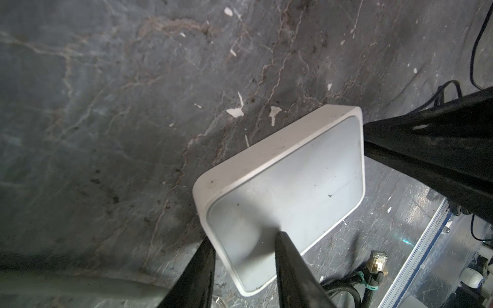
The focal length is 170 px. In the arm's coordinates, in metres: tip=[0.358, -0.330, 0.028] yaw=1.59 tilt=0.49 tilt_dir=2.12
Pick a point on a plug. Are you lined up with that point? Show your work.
Plug: pixel (379, 262)
Going straight down, the gripper lands at: (244, 245)
Offset right in the image ≈ 0.149 m
Offset up in the image ≈ -0.075 m
Image right, in the arm's axes = (cos(yaw), sin(yaw)) = (cos(1.59), sin(1.59)) = (-0.019, 1.000)
Image up, in the arm's axes = (-sin(yaw), cos(yaw)) = (-1.000, -0.019)
Move = offset right × image right + offset up × image up = 0.149 × (-0.019, 1.000) + (-0.075) × (-1.000, -0.019) = (0.072, 0.150) m
Goal = tip + move = (0.358, -0.330) + (0.072, 0.150) = (0.430, -0.180) m
Distance to move = √(0.072² + 0.150²) = 0.166 m
Lined up (within 0.02 m)? 0.166 ≥ 0.02, so no
